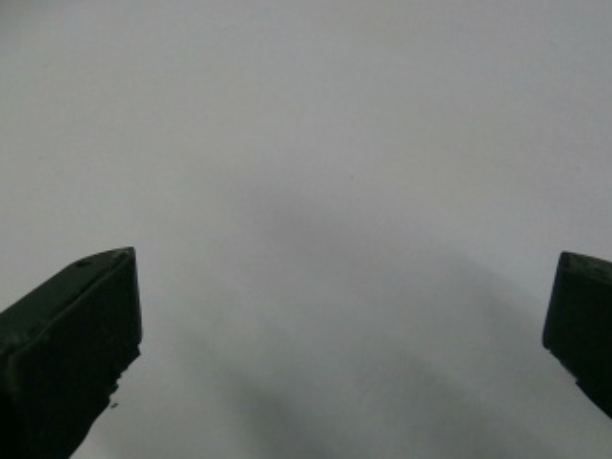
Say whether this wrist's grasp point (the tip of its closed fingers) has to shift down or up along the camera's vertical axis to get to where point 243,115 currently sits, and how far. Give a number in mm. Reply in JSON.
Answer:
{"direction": "up", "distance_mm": 60}

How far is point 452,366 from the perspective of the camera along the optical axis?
0.405 ft

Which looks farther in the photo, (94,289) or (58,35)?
(58,35)

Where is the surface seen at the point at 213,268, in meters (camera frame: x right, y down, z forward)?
(-0.033, 0.014, 0.146)

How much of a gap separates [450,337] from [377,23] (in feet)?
0.602

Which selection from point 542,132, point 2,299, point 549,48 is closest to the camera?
point 2,299

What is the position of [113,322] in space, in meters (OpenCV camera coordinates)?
(-0.034, 0.017, 0.074)

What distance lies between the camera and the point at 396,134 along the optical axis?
182 millimetres

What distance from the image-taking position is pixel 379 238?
0.151 metres

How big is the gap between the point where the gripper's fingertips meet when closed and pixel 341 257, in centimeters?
3.5

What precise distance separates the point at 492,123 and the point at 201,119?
0.431 ft

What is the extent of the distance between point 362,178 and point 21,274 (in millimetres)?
132

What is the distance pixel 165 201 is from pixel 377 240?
8.4 centimetres

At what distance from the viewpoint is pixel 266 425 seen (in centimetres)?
11.6

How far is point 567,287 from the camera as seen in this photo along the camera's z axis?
0.269ft

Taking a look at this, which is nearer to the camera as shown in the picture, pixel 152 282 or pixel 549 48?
pixel 152 282

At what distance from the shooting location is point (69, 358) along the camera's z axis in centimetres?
6.2

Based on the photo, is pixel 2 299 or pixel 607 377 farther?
pixel 2 299

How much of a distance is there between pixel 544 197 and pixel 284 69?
0.135 m

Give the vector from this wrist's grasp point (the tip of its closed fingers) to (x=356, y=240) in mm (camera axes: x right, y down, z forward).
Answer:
(11, -3, 38)

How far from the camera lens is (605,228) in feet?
0.491

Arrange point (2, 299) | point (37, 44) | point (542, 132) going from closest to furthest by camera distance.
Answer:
1. point (2, 299)
2. point (542, 132)
3. point (37, 44)

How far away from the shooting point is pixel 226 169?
0.174 meters

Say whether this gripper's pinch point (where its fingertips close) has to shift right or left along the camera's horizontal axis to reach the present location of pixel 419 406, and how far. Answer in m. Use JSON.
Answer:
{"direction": "right", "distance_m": 0.025}

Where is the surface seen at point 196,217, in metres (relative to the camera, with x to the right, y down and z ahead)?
(-0.042, -0.005, 0.160)

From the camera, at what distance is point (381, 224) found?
155 millimetres

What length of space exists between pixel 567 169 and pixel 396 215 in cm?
7.4
